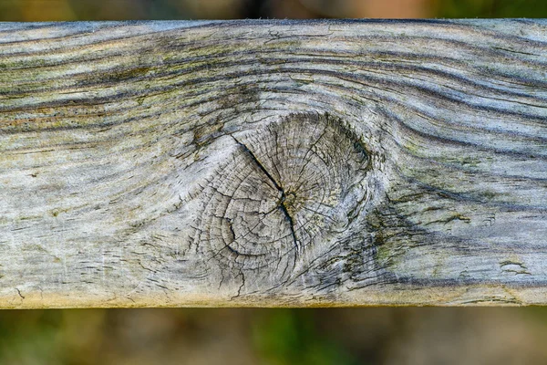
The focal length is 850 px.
Q1. Width of the wood knot at (283, 194) please. Don't use digits.
A1. forty-four millimetres

Q2. How far from the camera would you say the wood knot at (283, 194) is? Don't use digits.
A2. two hundred sixty-one millimetres

